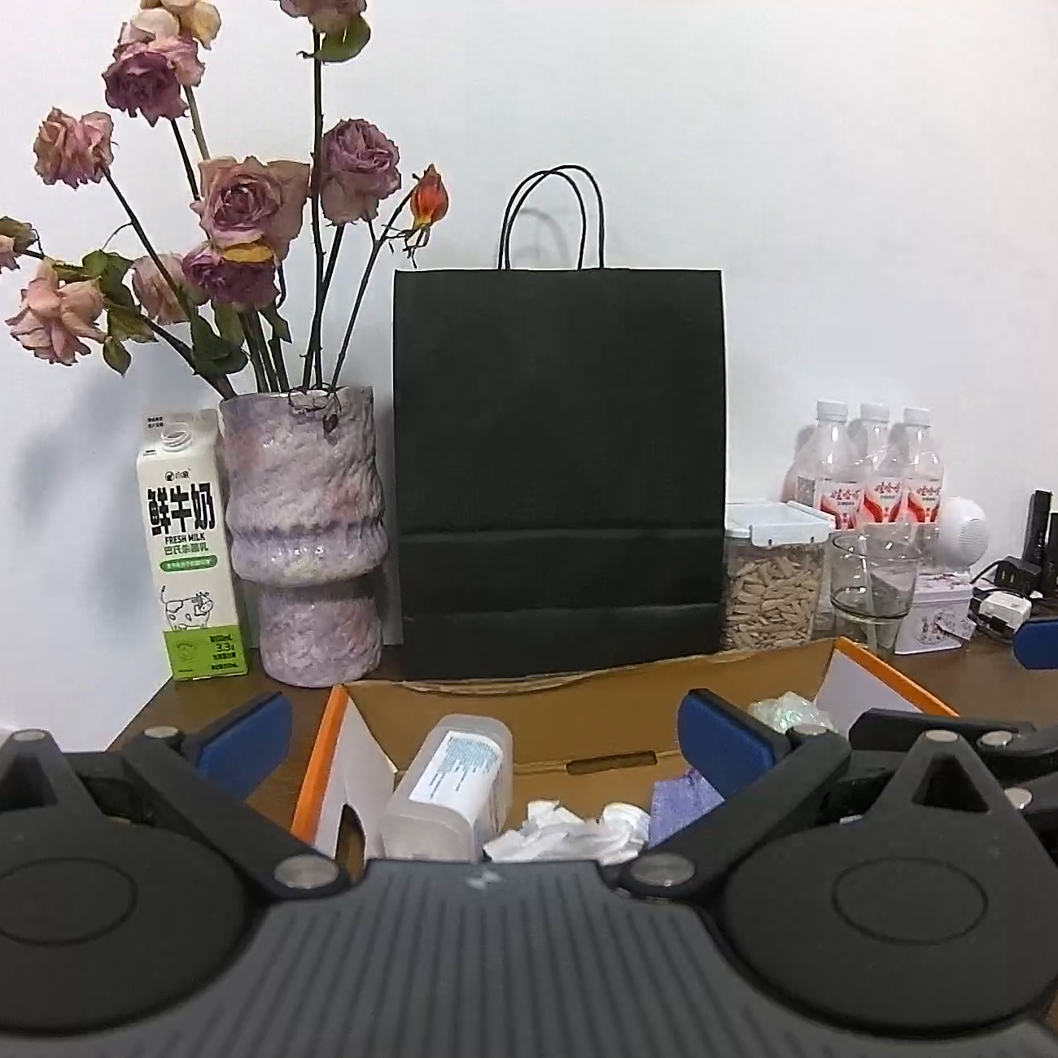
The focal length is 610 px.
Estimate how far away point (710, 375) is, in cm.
42.1
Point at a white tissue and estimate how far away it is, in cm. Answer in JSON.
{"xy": [553, 832], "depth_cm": 21.1}
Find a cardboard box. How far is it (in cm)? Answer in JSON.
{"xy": [593, 736], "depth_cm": 36.1}
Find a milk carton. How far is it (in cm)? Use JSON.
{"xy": [181, 494], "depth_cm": 45.9}
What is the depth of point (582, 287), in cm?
42.1
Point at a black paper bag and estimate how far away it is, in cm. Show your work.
Location: (561, 405)
Edge pixels: (396, 475), (724, 468)
Size in pixels = sqrt((724 - 396)^2 + (475 - 468)^2) = 328 px
Real size ≈ 24.9 cm
Depth = focal length * real size / size in pixels = 610 * 24.9 / 328 = 46.3 cm
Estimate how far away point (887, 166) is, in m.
0.474
